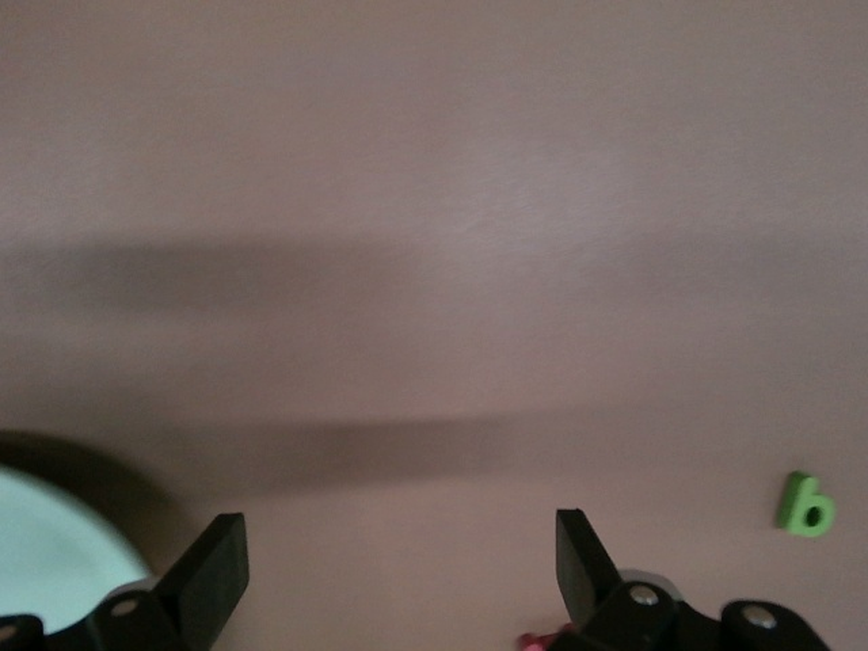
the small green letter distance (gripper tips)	9.7 inches.
